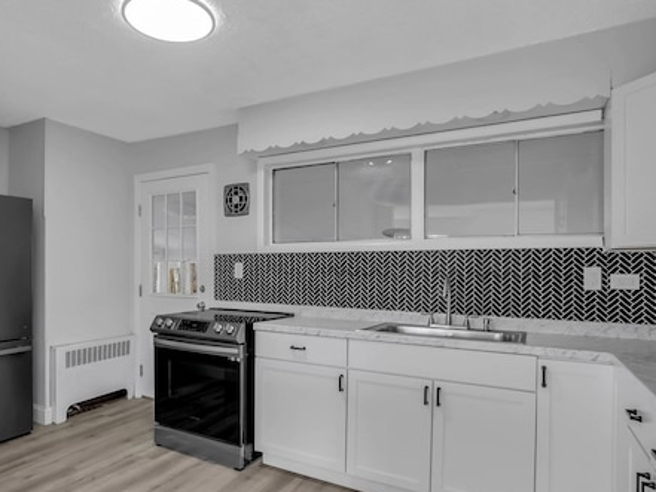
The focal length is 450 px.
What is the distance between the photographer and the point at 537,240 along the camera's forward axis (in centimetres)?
265

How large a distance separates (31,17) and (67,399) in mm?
2763

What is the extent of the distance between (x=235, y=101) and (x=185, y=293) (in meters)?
1.72

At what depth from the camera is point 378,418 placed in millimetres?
2378

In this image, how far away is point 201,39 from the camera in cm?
226

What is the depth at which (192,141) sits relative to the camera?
3817 mm

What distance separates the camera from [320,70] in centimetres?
266

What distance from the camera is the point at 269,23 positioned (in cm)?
214

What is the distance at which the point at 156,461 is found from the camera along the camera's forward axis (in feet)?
8.81

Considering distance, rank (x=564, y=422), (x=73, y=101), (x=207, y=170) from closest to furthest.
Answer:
(x=564, y=422)
(x=73, y=101)
(x=207, y=170)

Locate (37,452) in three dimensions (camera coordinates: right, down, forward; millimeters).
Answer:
(-1929, 1375, 2737)

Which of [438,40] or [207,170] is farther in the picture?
[207,170]

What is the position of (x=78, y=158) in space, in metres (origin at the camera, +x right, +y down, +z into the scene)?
(-2.12, -0.74, 3.63)

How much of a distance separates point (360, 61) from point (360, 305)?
1.51 m

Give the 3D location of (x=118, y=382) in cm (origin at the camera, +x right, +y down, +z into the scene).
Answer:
(-191, 124, 383)

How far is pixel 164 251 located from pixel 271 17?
2.54 m

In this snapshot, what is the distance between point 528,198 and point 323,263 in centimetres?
134

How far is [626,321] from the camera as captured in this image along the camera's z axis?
2.38 metres

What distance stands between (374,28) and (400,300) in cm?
159

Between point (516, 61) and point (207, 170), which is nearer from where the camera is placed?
point (516, 61)

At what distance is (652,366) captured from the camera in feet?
5.65

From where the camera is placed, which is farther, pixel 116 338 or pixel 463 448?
pixel 116 338

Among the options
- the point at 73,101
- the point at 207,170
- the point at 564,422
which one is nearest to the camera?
the point at 564,422
